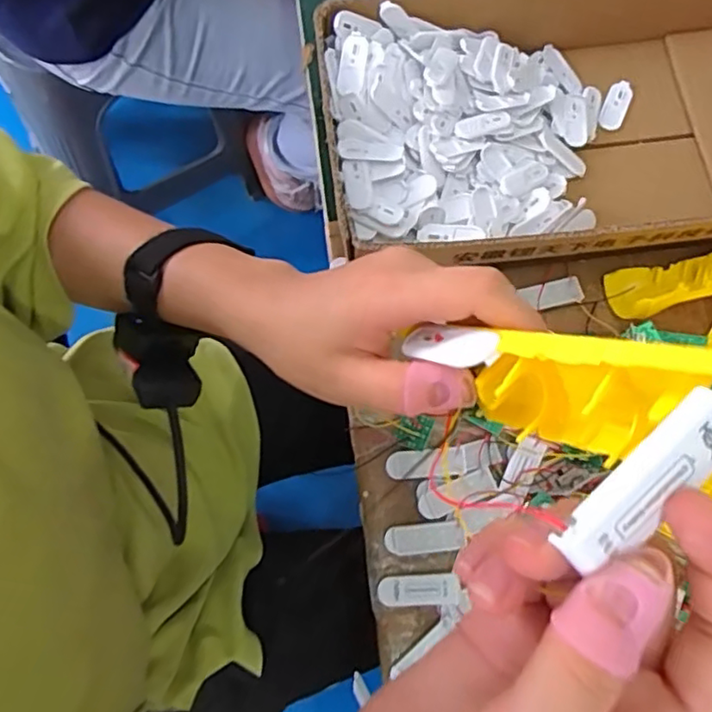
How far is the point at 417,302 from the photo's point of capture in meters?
0.22

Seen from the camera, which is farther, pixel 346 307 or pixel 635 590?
pixel 346 307

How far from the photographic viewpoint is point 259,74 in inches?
29.87

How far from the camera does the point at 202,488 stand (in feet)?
1.88

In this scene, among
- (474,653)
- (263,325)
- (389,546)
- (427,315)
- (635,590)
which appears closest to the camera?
(635,590)

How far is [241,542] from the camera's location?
1.975ft

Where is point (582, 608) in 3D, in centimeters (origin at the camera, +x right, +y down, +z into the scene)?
(5.1, 5.6, 13.6)

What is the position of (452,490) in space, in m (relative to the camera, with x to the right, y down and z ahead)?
(0.070, 0.097, 0.441)

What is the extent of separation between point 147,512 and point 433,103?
0.40 metres

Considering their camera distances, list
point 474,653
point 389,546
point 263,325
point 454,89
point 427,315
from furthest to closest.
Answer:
point 454,89 → point 389,546 → point 263,325 → point 427,315 → point 474,653

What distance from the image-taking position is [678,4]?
516 millimetres

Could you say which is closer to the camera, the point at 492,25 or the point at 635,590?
the point at 635,590

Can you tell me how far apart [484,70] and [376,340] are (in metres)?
0.36

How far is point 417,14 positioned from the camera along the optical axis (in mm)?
489

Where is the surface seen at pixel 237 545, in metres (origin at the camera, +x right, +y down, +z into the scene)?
(-0.117, 0.187, 0.599)

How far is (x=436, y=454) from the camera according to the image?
451 millimetres

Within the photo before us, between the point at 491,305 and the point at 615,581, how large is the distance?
104 mm

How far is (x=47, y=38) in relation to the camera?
0.71m

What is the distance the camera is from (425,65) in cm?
48.0

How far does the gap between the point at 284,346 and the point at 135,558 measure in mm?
279

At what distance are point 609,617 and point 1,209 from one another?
351mm

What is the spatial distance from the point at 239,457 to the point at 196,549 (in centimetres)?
10.0

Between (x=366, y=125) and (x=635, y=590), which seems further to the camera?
(x=366, y=125)
